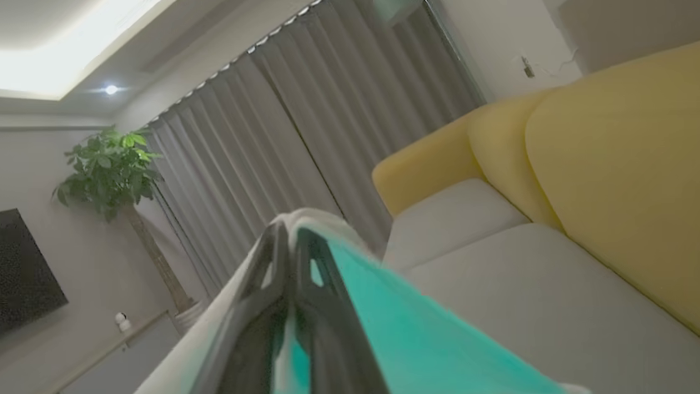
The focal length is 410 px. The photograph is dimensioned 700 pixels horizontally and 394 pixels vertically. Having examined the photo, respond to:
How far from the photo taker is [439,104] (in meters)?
3.500

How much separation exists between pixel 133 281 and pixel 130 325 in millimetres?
379

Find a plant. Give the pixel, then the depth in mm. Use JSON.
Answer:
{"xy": [108, 169], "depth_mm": 3043}

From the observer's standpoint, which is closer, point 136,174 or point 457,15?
point 457,15

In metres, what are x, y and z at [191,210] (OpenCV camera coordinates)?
(-1.571, 0.135, 3.901)

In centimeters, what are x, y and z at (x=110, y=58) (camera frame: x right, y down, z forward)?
(-183.9, -107.9, 293.3)

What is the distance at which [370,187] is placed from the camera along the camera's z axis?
12.064ft

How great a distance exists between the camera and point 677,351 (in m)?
0.599

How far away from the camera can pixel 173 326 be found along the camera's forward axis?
2911 millimetres

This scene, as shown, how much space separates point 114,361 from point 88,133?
212.7cm

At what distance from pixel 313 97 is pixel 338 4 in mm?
777

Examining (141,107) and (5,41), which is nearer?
(5,41)

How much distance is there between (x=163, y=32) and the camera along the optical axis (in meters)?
3.110

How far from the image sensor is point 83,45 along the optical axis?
9.138 feet

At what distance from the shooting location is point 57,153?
117.00 inches

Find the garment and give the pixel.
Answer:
(420, 361)

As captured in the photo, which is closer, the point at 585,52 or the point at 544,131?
the point at 544,131

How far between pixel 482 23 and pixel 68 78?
2.873 metres

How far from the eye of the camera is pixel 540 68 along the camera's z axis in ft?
6.049
